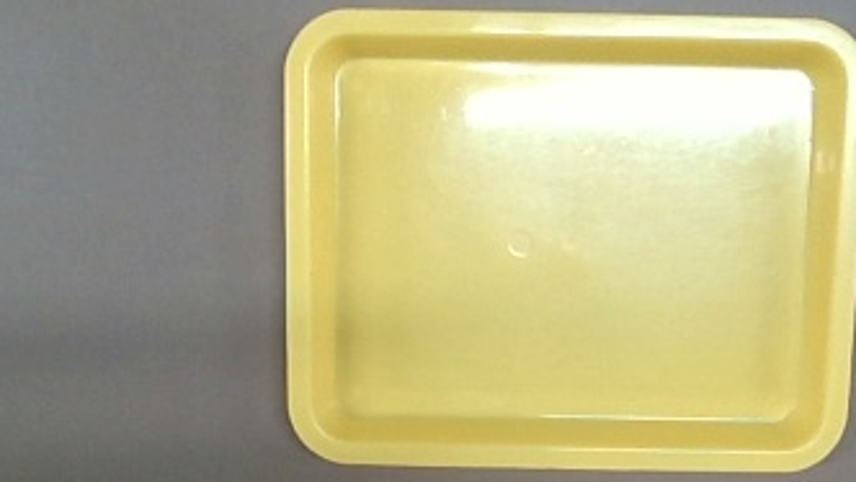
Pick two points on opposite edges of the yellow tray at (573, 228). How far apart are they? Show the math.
True span ≈ 26.3 cm
Opposite edges: (569, 467), (578, 16)
Span in pixels = √((578 - 569)² + (467 - 16)²) = 451 px
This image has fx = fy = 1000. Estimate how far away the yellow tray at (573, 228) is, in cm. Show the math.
Distance = focal length · true span / span in pixels = 1000 · 26.3 / 451 = 58.3 cm
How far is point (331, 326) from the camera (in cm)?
60.9
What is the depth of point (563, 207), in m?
0.60
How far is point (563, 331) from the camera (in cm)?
61.2
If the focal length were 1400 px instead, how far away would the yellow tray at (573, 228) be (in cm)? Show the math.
Distance = focal length · true span / span in pixels = 1400 · 26.3 / 451 = 81.6 cm
